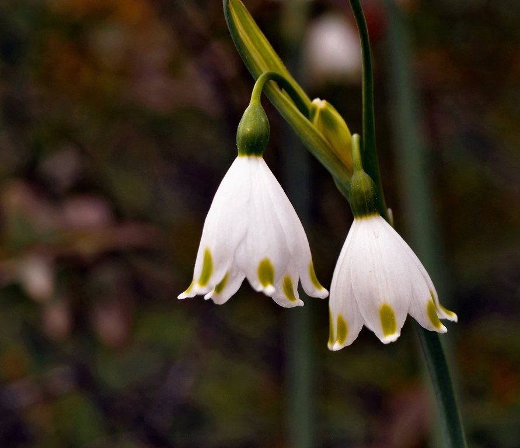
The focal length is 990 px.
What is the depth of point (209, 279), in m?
0.140
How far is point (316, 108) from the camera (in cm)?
15.5
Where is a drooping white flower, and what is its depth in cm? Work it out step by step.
Pixel: (252, 240)
Endpoints: (238, 155), (275, 301)
Span in the image = √((275 - 238)² + (301 - 155)²) = 151 px
True span ≈ 2.1 cm
Depth = focal length · true span / span in the image = 990 · 2.1 / 151 = 13.8 cm
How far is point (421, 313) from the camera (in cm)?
14.0
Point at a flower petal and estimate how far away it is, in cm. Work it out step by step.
Pixel: (293, 234)
Endpoints: (264, 162), (320, 297)
Span in the image = √((320 - 264)² + (297 - 162)²) = 146 px
True span ≈ 2.1 cm
Depth = focal length · true span / span in the image = 990 · 2.1 / 146 = 14.2 cm
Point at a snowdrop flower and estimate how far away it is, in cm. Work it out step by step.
Pixel: (379, 277)
Endpoints: (356, 136), (391, 340)
Span in the image = √((391 - 356)² + (340 - 136)²) = 207 px
True span ≈ 3.0 cm
Depth = focal length · true span / span in the image = 990 · 3.0 / 207 = 14.3 cm
